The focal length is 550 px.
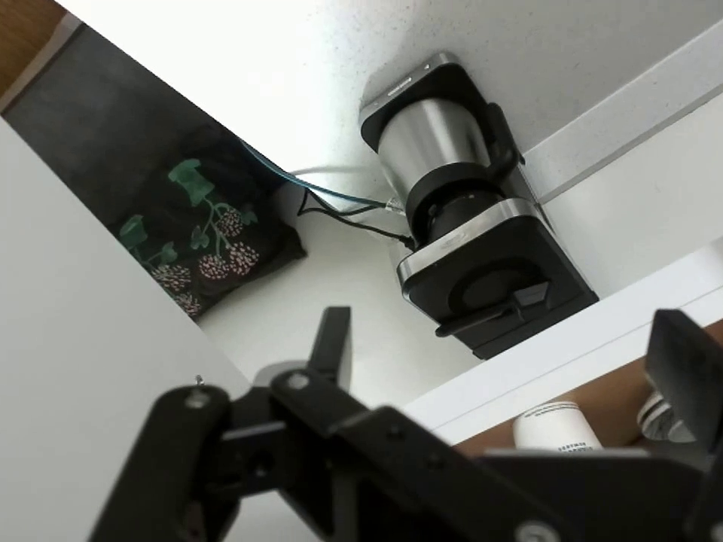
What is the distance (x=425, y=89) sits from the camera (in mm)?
776

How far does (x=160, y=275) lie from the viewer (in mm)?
1289

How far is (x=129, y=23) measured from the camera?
67.9cm

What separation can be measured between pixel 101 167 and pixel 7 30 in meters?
0.593

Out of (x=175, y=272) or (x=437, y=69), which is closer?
(x=437, y=69)

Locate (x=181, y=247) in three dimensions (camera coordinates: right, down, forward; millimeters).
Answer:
(-400, -53, 1262)

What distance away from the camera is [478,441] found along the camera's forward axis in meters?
0.411

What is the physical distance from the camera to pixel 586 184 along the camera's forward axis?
85.7cm

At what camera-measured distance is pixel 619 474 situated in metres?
0.089

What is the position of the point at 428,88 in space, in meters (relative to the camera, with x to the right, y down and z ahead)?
(0.095, -0.257, 0.774)

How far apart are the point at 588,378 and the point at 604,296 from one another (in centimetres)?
44.2

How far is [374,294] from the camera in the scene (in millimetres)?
1088

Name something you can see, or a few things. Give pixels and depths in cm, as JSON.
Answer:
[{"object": "coffee maker", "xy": [468, 203], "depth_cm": 65.1}]

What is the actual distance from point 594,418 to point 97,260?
0.357 m

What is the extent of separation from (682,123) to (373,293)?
1.975ft

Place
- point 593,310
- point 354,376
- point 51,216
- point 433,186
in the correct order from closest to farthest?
point 51,216
point 593,310
point 433,186
point 354,376

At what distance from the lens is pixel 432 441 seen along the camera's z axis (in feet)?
0.296
